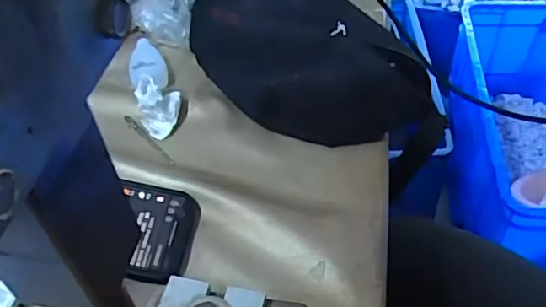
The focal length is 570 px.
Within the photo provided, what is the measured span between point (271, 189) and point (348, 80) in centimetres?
11.1

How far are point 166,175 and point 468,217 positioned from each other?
2.874 feet

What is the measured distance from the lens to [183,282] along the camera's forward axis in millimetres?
355

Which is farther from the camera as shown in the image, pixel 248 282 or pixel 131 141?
pixel 131 141

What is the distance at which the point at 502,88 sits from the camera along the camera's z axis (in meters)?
1.445

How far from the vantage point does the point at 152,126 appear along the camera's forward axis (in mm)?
507

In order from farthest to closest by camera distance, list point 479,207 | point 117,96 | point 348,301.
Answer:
point 479,207, point 117,96, point 348,301

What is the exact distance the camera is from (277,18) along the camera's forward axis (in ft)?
1.662

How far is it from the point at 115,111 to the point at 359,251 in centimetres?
26.2

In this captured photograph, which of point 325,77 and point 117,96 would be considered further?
point 117,96

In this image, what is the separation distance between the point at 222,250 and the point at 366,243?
108 millimetres

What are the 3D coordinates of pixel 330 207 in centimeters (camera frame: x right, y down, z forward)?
(4.5, 4.3, 44.4)

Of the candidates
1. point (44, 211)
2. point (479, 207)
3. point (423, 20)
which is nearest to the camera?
point (44, 211)

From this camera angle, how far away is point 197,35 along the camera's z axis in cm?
53.7

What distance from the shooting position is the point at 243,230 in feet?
1.421

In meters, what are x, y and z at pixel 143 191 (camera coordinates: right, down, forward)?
(-0.101, 0.029, 0.443)

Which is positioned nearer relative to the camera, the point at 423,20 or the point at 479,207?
the point at 479,207

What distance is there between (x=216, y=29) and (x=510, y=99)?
1.119m

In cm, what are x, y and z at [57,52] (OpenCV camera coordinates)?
(-4.6, -2.2, 12.1)

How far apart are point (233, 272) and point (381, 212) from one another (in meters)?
0.120

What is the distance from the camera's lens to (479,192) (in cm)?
116.7

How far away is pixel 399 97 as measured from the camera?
0.477m

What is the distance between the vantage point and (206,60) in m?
0.523
